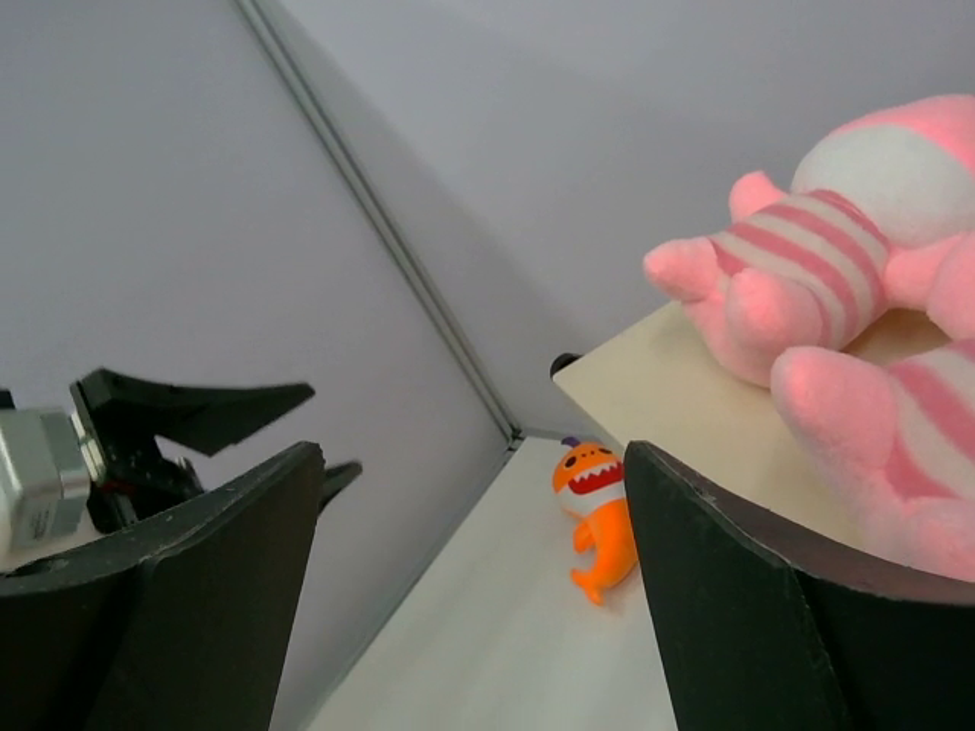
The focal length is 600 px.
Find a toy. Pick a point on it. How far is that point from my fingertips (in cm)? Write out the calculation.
Where the fingertips would meet: at (472, 451), depth ≈ 14.9 cm
Toy: at (587, 478), depth ≈ 81.3 cm
Ahead = object depth − fingertip depth = 81.3 − 14.9 = 66.4 cm
Right of the fingertips ≈ 14.0 cm
Down from the fingertips ≈ 12.7 cm
Total distance = √(ahead² + right² + down²) = √(66.4² + 14.0² + 12.7²) = 69.0 cm
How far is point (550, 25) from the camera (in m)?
0.596
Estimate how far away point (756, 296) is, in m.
0.244
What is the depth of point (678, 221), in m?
0.657
